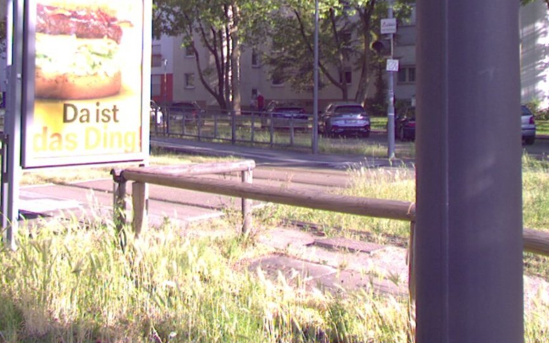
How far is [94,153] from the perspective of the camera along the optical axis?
574 cm

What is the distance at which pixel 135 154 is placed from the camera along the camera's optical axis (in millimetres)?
6062

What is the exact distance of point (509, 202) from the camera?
873 cm

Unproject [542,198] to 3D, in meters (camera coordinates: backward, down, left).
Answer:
(-9.07, 0.34, -3.61)

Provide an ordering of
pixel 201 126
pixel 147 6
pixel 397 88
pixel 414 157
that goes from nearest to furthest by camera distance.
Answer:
pixel 147 6 < pixel 414 157 < pixel 201 126 < pixel 397 88

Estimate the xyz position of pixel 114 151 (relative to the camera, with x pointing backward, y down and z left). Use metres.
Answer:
(-5.89, -0.18, 1.49)

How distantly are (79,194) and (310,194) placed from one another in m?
3.44

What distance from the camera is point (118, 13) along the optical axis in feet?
19.0

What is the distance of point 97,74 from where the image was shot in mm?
5685

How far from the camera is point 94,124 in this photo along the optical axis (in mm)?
5714

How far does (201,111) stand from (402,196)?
11.2m

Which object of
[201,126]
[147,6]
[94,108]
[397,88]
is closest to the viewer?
[94,108]

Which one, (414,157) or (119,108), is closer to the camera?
(119,108)

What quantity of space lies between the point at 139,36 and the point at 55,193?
168 inches

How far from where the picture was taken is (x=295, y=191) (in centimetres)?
987

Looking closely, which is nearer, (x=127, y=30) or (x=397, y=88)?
(x=127, y=30)

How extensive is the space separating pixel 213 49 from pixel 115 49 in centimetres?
3876

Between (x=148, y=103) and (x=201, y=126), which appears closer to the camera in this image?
(x=148, y=103)

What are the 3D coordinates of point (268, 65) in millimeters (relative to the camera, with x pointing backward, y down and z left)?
(-45863, -7461, 449)

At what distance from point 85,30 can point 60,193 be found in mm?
4587

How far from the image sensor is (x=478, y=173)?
11503mm

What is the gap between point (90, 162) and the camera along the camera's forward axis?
568cm

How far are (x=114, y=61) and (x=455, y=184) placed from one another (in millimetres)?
6511
